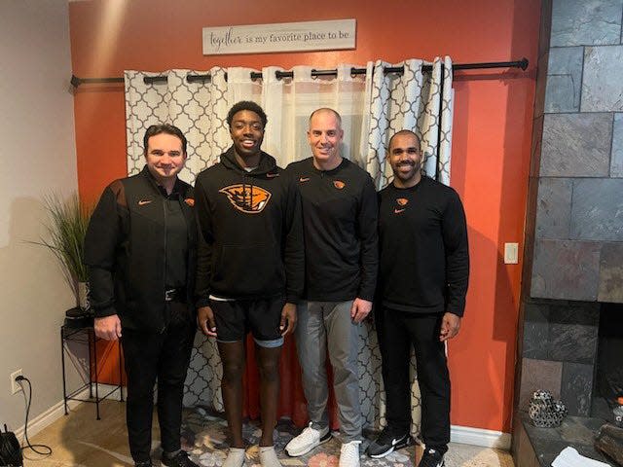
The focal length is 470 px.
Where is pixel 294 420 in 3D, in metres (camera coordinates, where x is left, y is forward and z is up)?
(0.09, 2.57, -1.02)

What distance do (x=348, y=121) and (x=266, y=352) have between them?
1.20m

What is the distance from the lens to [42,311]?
2543 mm

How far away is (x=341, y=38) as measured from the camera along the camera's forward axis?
2.38 metres

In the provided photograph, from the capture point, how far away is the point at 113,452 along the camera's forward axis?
7.67ft

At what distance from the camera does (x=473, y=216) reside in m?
2.35

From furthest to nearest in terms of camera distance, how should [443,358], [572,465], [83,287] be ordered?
1. [83,287]
2. [443,358]
3. [572,465]

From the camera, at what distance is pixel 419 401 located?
2.38m

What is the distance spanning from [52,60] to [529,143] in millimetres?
2522

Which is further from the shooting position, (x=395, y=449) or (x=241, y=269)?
(x=395, y=449)

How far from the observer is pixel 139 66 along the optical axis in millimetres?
2637

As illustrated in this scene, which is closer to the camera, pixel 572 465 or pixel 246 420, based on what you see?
pixel 572 465

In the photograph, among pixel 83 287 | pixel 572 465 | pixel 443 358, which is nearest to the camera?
pixel 572 465

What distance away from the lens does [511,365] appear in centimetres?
240

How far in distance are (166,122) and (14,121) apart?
2.38 feet

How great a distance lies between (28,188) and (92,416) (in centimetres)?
131

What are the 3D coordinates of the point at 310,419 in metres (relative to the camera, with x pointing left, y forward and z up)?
(0.01, 2.43, -0.96)

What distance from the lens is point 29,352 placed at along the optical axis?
8.08ft

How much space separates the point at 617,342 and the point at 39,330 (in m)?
2.92

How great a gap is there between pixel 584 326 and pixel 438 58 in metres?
1.39

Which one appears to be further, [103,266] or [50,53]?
[50,53]

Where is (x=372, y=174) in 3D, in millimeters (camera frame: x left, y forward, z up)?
(-300, 2330, 290)

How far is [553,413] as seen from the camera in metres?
2.10
